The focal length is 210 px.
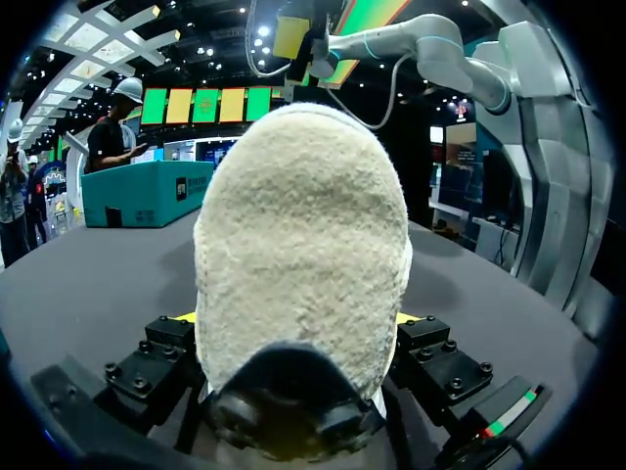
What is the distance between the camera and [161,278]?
184mm

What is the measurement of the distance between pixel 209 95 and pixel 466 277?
6.028 m

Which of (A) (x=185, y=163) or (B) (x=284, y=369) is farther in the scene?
(A) (x=185, y=163)

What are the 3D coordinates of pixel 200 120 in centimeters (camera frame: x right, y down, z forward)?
(-276.1, -294.2, 426.8)

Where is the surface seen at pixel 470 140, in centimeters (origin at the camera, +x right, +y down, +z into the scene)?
(319.7, -182.6, 275.7)

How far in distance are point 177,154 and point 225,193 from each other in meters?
5.756

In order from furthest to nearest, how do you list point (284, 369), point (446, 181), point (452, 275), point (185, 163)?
point (446, 181), point (185, 163), point (452, 275), point (284, 369)

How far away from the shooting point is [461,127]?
115.25 inches

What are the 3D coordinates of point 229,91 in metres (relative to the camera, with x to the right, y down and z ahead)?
(-2.020, -3.739, 4.203)

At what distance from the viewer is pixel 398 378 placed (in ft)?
0.216

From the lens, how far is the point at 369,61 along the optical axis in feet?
11.548

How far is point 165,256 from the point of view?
0.778 feet

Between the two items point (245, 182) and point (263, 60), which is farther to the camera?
point (263, 60)

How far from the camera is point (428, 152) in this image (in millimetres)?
2319

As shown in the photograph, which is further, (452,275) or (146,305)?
(452,275)

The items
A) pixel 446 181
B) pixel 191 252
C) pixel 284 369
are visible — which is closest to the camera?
pixel 284 369

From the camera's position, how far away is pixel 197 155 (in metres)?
4.527

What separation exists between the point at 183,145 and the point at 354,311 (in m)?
5.802

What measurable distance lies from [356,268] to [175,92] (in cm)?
629.2

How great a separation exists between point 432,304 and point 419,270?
7.7cm

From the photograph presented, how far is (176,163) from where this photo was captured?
1.280 feet

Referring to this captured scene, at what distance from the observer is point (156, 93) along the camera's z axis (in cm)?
342.5

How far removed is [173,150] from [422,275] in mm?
5808
